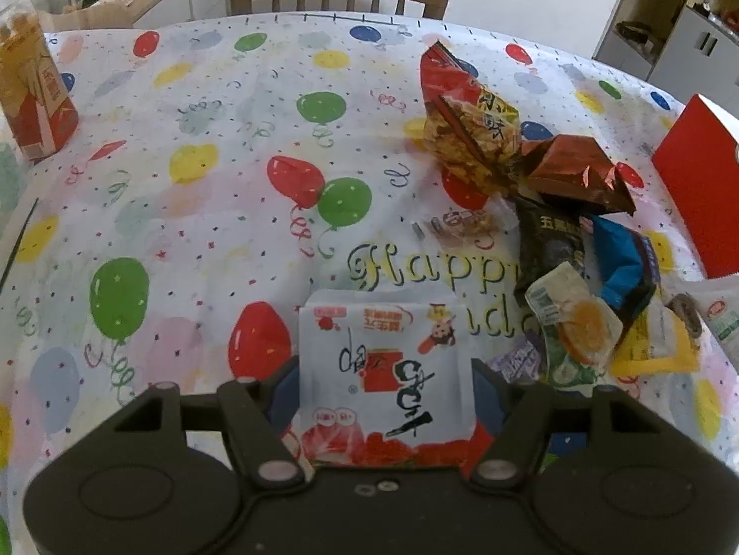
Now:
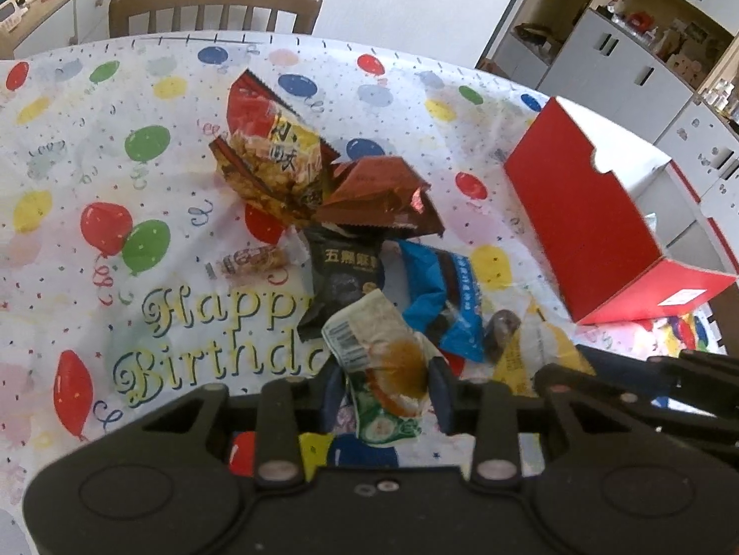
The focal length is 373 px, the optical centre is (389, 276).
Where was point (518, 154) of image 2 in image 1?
[665, 148]
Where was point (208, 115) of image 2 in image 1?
[380, 87]
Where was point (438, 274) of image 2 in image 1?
[633, 248]
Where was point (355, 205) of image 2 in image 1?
[561, 178]
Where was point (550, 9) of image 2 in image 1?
[648, 6]
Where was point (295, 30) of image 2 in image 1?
[425, 20]
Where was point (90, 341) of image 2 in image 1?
[288, 294]
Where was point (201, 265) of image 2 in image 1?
[407, 225]
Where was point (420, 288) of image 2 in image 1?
[618, 260]
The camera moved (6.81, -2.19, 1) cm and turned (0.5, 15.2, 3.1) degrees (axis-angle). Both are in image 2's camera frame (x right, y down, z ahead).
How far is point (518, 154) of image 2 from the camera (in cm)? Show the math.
Match in image 1: (665, 148)
Lens distortion: too large to triangulate
Depth by eye ~ 37.4 cm
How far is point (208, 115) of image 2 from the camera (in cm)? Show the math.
Match in image 1: (380, 87)
Lens distortion: too large to triangulate
Depth by eye ~ 29.6 cm
